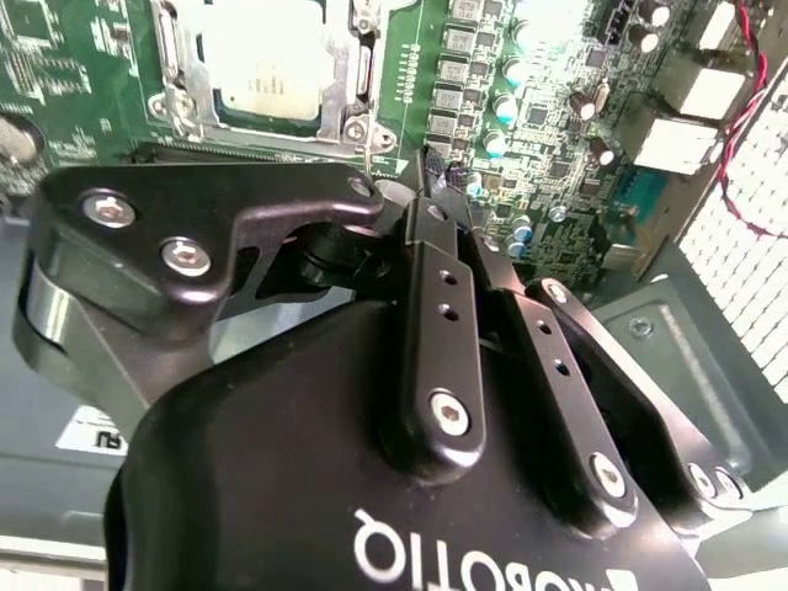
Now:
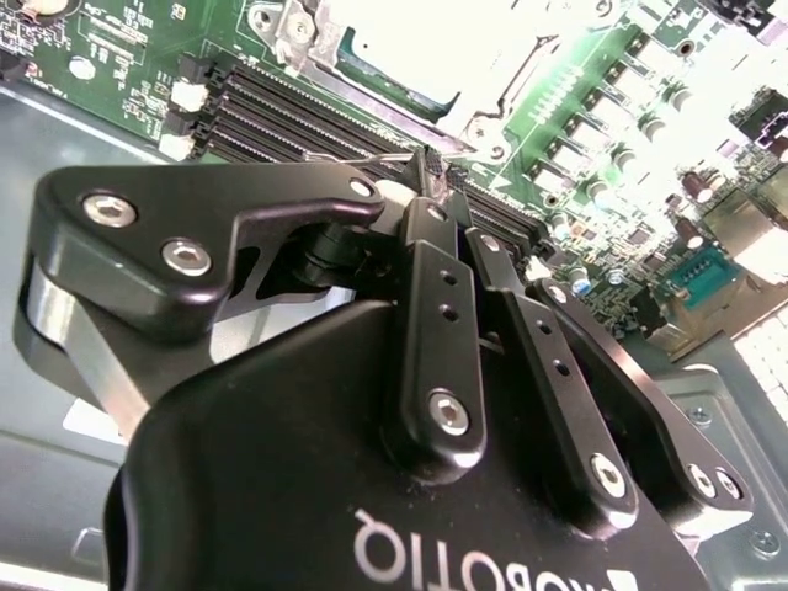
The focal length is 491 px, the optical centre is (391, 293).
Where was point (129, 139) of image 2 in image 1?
hidden
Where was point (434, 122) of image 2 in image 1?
[315, 136]
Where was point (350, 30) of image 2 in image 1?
[215, 91]
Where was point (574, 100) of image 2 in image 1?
[427, 72]
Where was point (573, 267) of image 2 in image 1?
[513, 218]
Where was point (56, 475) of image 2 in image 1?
[51, 479]
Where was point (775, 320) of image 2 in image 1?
[704, 209]
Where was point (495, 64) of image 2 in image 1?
[338, 71]
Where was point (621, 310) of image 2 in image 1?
[585, 245]
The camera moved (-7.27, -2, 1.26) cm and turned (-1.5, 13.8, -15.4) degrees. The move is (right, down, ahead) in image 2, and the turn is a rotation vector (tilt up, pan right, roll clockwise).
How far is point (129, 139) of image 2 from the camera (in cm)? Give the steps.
Same point in image 1: hidden, so can't triangulate
Estimated depth ~ 18.6 cm
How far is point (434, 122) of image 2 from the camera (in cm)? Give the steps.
Same point in image 1: (315, 136)
Lens distortion: small
Without the rotation = (315, 136) rotated by (1.5, -13.8, 15.4) degrees = (238, 80)
Disparity in x = 238 - 434 = -196 px
Pixels from centre = 238 - 391 = -153 px
Depth = (focal length * move right - pixels from centre * move ahead) / disparity = (491 * (-7.27) - (-153) * 1.26) / (-196) = (-3569.57 - (-192.78)) / (-196) = -3376.79 / (-196) = 17.2 cm
